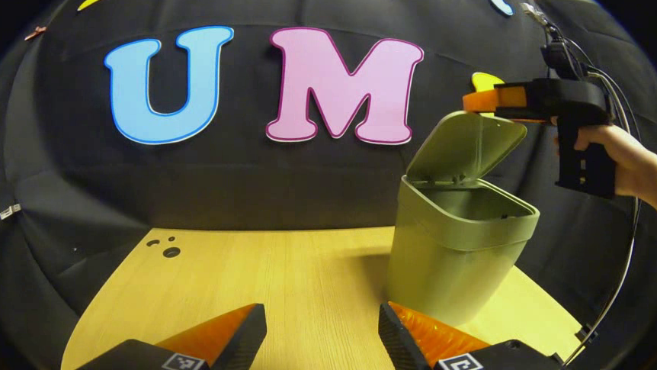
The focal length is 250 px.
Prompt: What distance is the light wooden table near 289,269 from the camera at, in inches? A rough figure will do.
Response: Roughly 21in

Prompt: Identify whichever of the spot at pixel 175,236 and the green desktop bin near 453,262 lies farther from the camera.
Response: The spot at pixel 175,236

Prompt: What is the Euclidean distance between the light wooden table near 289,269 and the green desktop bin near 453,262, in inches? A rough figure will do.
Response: Roughly 15in

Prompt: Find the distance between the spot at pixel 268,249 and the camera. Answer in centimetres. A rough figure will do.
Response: Roughly 61cm

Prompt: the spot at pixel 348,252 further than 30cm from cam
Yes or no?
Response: Yes

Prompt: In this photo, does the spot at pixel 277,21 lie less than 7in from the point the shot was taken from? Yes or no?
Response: No

